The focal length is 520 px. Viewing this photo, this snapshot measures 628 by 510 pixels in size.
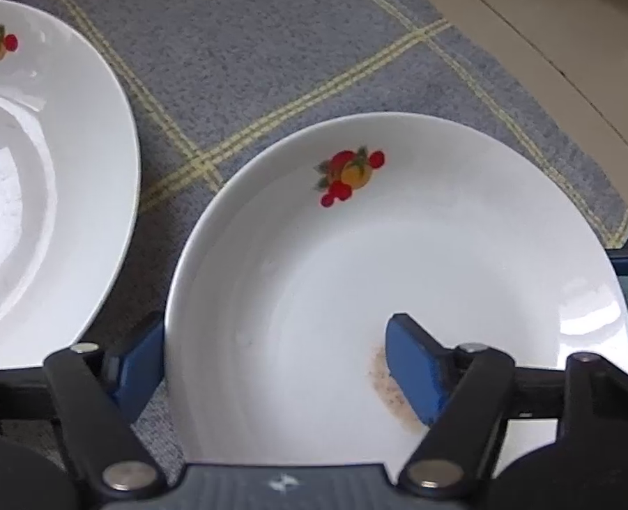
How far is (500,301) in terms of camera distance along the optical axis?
20.7 cm

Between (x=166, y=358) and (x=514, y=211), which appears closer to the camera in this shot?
(x=166, y=358)

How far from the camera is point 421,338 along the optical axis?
13.1 centimetres

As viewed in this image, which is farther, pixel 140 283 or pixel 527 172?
pixel 527 172

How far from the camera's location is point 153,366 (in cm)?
12.7

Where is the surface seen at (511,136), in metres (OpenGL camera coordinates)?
(0.104, 0.060, -0.254)

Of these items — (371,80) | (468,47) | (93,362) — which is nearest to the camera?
(93,362)

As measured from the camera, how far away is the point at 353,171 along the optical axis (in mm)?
199

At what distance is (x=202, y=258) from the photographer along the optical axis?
6.16 inches

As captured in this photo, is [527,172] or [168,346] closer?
[168,346]

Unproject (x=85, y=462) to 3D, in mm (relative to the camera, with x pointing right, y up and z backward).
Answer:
(-31, -30, -63)

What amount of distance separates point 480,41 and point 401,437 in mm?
231

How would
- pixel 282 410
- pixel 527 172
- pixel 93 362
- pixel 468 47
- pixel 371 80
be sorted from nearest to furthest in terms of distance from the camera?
1. pixel 93 362
2. pixel 282 410
3. pixel 527 172
4. pixel 371 80
5. pixel 468 47

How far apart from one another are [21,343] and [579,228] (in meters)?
0.216

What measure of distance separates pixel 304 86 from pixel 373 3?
0.262 feet

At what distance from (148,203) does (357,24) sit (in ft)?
0.491

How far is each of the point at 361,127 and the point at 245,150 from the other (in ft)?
0.168

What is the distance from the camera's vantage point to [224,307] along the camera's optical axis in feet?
0.548

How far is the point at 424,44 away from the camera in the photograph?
26.2cm

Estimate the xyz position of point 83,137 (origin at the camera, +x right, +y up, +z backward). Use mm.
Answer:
(-86, 42, -176)

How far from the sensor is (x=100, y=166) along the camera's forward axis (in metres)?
0.170

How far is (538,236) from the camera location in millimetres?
208

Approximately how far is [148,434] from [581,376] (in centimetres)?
13.5
